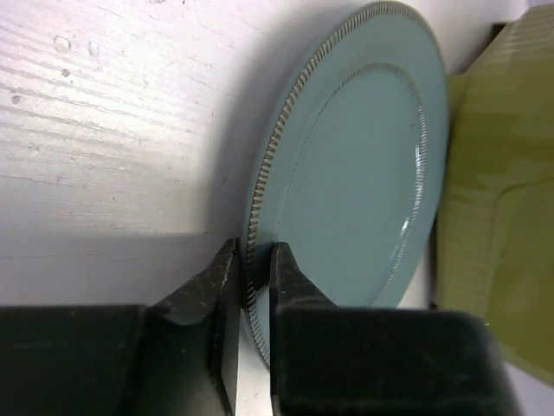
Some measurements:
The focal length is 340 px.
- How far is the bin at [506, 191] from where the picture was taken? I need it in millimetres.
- 251 millimetres or so.
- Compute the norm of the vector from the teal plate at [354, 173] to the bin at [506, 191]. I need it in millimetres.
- About 138 millimetres.
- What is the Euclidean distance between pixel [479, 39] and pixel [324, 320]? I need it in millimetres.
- Roughly 382 millimetres in a straight line.
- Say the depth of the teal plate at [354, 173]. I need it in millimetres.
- The teal plate at [354, 173] sits about 198 millimetres away.
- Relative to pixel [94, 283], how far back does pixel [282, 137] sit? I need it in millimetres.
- I'd say 25 millimetres.
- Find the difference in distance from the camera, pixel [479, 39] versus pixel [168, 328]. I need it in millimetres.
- Roughly 273 millimetres.
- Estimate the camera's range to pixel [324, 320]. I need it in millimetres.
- Estimated at 33 millimetres.
